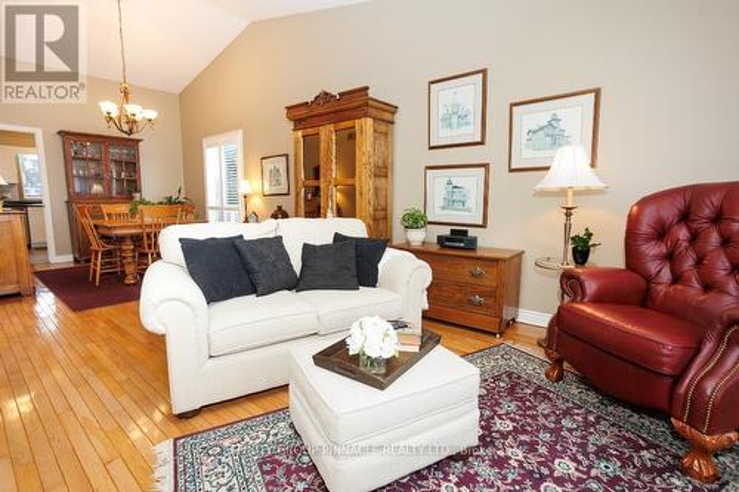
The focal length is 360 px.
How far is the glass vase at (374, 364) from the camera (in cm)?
137.8
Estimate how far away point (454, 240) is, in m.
3.12
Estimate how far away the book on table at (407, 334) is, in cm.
157.3
